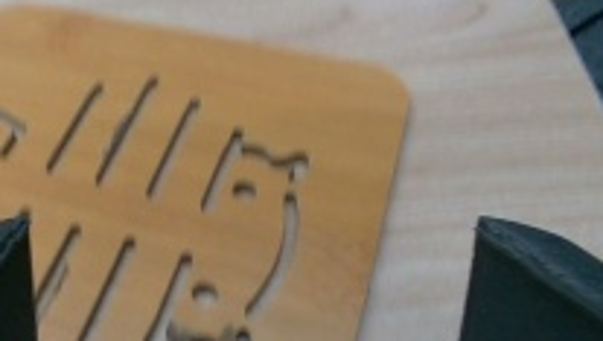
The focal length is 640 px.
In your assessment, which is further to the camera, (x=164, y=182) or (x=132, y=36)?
(x=132, y=36)

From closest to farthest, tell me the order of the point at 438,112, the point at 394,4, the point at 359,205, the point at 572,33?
1. the point at 359,205
2. the point at 438,112
3. the point at 394,4
4. the point at 572,33

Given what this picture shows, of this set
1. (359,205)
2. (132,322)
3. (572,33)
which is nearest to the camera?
(132,322)

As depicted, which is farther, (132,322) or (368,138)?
(368,138)

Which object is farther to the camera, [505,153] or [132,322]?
[505,153]

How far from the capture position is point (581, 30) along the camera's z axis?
1136 millimetres

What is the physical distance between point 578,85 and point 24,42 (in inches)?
6.64

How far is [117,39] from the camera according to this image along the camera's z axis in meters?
0.20

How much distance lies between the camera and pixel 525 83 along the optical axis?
0.20m

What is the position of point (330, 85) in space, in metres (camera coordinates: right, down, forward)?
(0.007, -0.024, 0.190)

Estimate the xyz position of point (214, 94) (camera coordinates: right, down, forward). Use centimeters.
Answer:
(-2.6, -2.2, 18.5)

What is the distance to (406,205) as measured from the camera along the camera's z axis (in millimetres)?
168

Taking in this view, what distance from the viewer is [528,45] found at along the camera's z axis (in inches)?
8.16

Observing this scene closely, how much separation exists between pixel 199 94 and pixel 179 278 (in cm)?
5.9

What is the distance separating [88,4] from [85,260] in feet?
0.34

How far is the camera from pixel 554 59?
204 millimetres

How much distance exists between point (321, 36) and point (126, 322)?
0.362 ft

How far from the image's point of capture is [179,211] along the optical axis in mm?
161

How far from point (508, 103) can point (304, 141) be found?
2.36 inches

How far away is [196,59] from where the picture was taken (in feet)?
0.64

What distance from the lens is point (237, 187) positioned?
0.553ft

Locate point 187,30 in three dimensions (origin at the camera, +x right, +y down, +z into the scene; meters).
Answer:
(-0.037, -0.045, 0.205)

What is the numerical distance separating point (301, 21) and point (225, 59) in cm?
3.0
